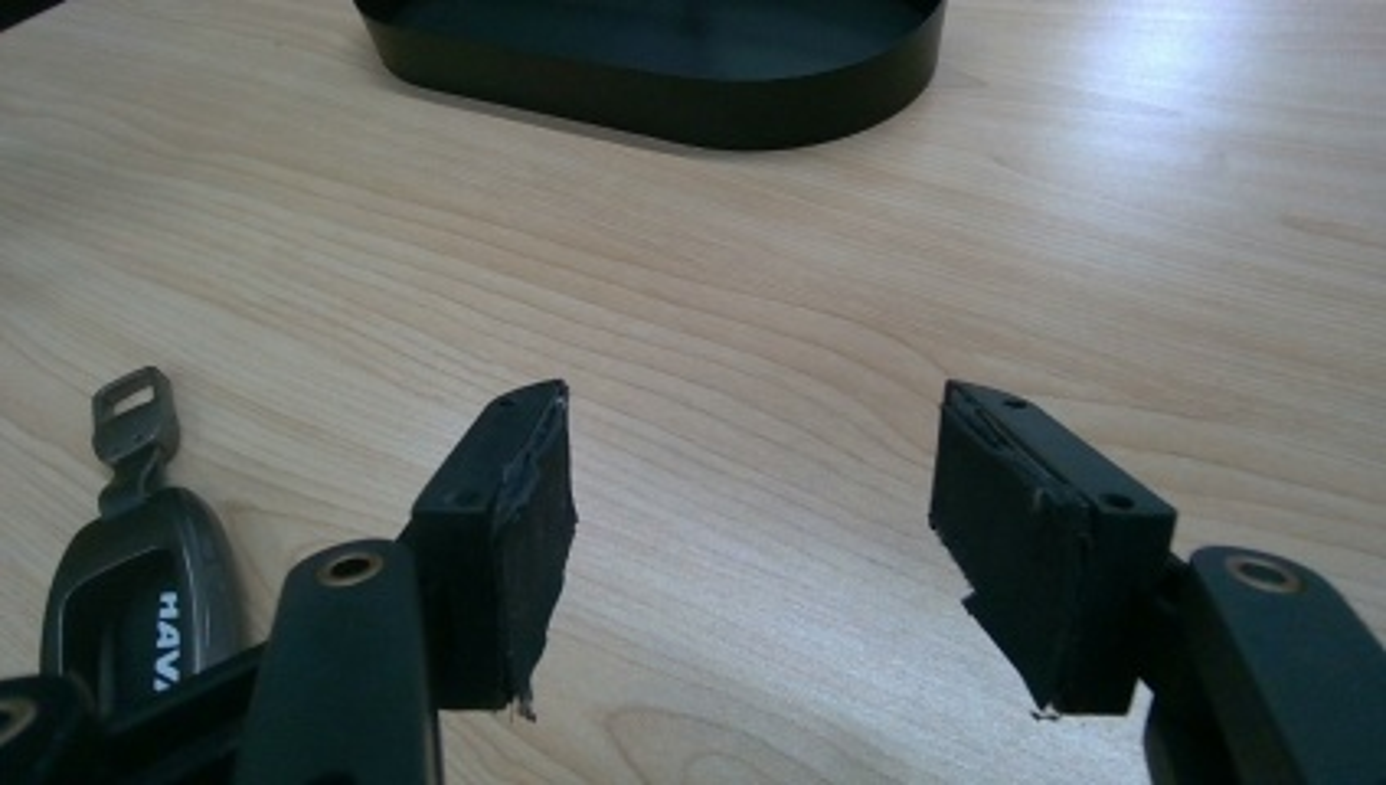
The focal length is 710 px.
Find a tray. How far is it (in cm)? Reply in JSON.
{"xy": [655, 86], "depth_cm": 27.3}
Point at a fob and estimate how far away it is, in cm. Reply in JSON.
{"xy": [142, 590], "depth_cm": 17.1}
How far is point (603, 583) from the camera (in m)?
0.176
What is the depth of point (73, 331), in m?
0.258
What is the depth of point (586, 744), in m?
0.153
